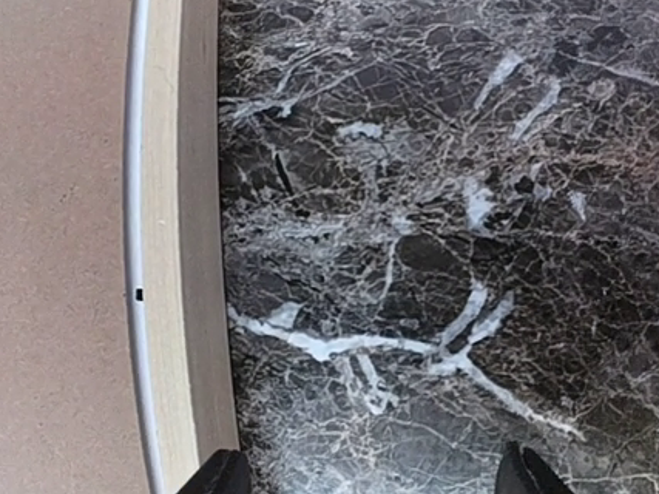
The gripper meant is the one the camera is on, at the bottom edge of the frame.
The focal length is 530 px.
Query: If I'm looking through this camera, how far away is the board at (0, 224)?
[A] 3.8 inches
[B] 6.5 inches
Result: B
Query: Ignoring left-right and up-down, how far ahead of the fingers along the tool axis is the white strip at (133, 224)?
[A] 3.6 inches
[B] 15.4 inches
[C] 7.5 inches
Result: A
Query: Horizontal and vertical move so the jaws point at the white strip at (133, 224)?
[A] 3.3 inches to the left and 0.3 inches up
[B] 3.3 inches to the right and 0.3 inches up
Result: A
Query: In the wrist cam, what up/down offset separates the end effector's pointing axis from the board at (0, 224)?
Result: 0.4 inches up
Query: does the tool need to go right to center on the board at (0, 224)
[A] No
[B] Yes
Result: A
